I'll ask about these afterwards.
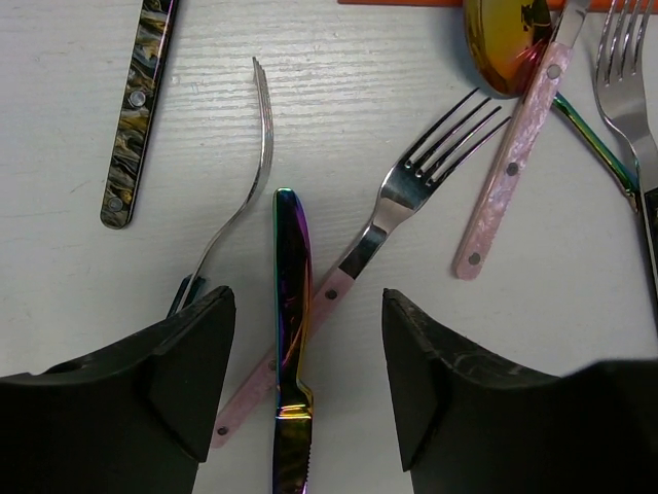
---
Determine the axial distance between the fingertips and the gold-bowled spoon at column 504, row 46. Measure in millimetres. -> 92 millimeters.
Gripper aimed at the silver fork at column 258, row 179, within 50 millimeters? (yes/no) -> Yes.
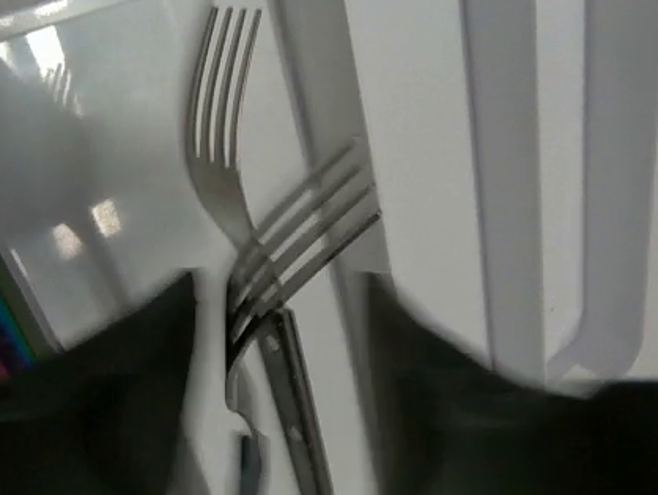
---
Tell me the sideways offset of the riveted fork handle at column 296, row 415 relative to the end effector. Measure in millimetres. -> Roughly 3 millimeters to the right for the riveted fork handle at column 296, row 415.
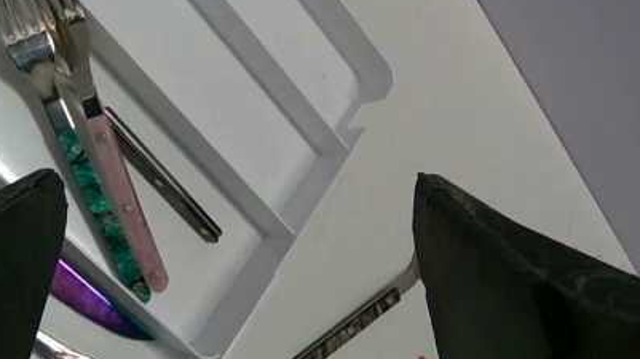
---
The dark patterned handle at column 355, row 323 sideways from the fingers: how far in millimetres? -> About 78 millimeters to the right, I think.
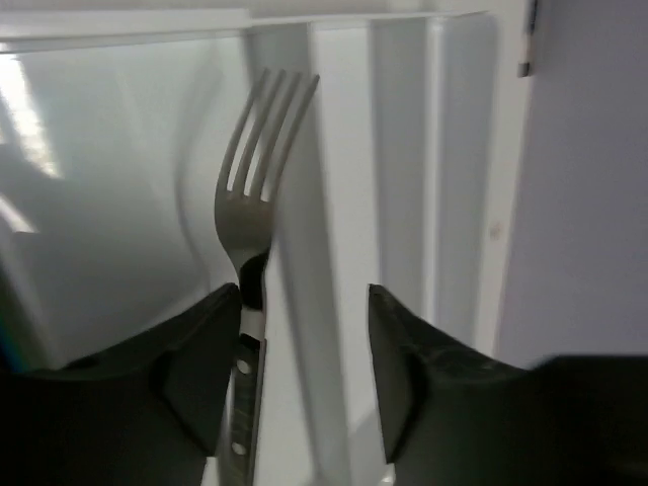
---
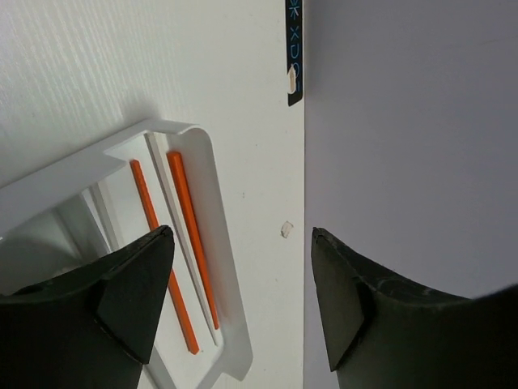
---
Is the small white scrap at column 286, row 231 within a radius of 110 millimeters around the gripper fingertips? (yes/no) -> No.
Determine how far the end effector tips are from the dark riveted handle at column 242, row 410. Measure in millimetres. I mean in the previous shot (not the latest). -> 53 millimeters.
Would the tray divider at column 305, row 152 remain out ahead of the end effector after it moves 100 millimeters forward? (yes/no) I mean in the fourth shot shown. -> No.
